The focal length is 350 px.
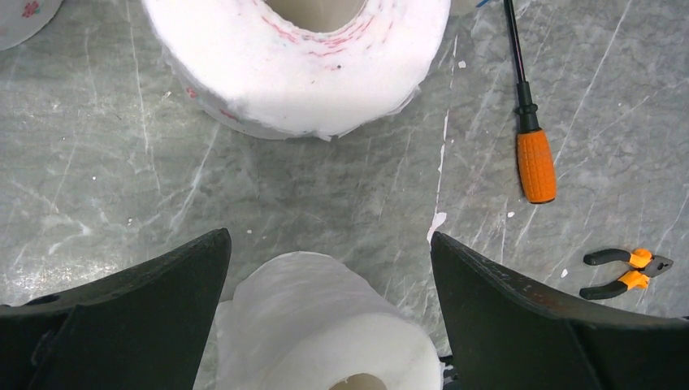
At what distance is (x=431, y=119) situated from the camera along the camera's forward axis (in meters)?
0.277

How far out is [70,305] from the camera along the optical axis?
0.069 metres

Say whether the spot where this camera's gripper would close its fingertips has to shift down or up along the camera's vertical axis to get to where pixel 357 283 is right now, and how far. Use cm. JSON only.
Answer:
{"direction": "down", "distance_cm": 3.4}

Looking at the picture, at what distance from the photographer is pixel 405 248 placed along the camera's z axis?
286 mm

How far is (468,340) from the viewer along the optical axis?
0.106 m

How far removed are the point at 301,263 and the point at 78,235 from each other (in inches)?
5.20

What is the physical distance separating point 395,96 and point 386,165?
0.135 meters

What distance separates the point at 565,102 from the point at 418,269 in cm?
21.2

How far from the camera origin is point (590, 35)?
1.070 feet

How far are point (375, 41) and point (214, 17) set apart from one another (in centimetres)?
5.6

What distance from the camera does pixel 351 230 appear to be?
0.874 feet

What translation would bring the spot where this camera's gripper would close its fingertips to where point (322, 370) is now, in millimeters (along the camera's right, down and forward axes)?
(-4, 61, 8)

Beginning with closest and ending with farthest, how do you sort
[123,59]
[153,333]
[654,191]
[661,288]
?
[153,333] < [123,59] < [654,191] < [661,288]

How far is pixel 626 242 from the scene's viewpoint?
0.395m

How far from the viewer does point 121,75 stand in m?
0.198

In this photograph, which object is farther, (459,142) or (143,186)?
(459,142)

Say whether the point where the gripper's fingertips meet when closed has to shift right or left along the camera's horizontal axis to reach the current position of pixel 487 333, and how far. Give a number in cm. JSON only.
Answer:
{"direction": "right", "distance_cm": 4.4}

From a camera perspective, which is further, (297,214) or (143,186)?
(297,214)

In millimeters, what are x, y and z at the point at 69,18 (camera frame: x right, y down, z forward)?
(-147, -96, 186)

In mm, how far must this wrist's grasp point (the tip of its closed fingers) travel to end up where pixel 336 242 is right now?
115

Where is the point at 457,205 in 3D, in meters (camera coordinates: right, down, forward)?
(0.098, 0.007, 0.299)

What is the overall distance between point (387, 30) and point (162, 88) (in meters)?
0.145

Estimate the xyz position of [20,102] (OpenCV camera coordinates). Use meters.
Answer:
(-0.171, -0.050, 0.184)

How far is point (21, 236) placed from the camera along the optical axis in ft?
0.633

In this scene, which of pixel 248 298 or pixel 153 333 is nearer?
pixel 153 333

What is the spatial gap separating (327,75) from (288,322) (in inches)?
4.37

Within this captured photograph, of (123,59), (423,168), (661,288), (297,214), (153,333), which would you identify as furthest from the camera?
(661,288)
